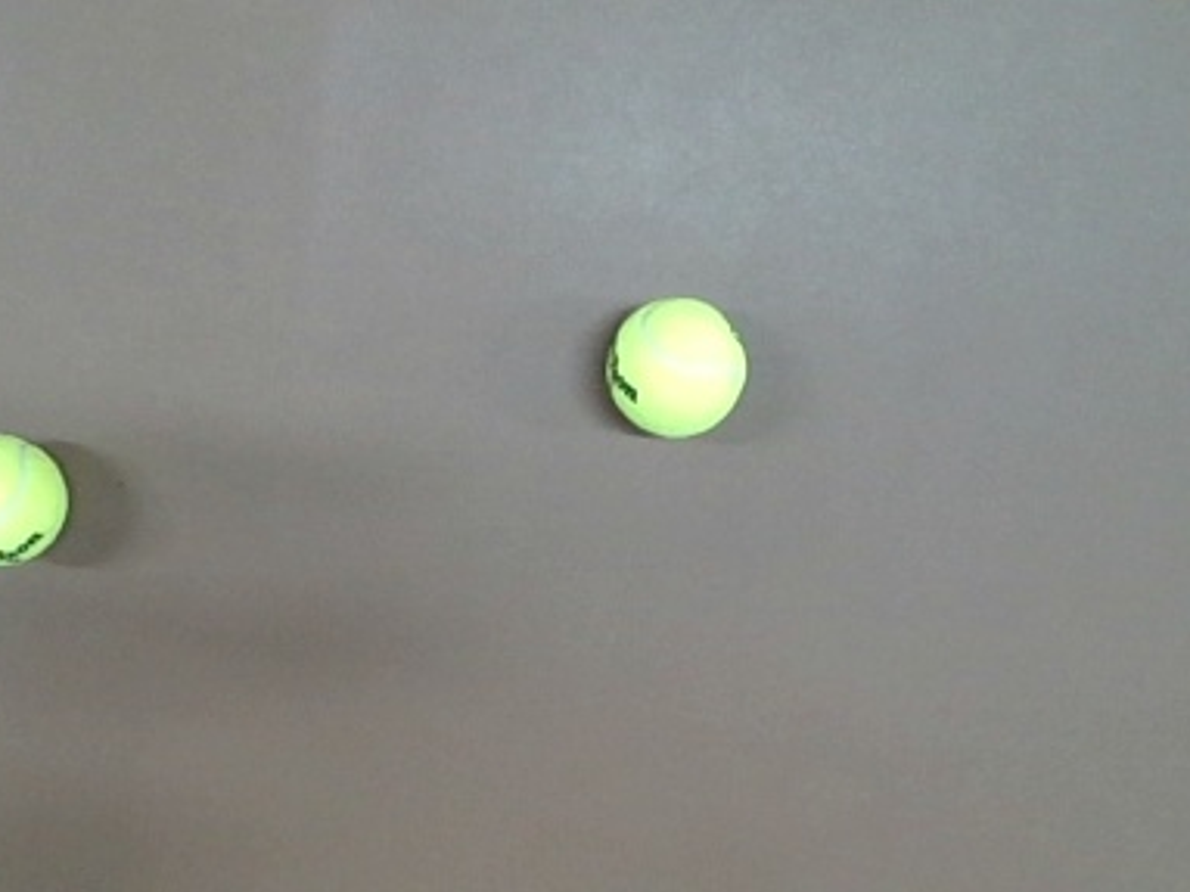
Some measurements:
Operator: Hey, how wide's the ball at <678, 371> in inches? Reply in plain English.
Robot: Just about 3in.
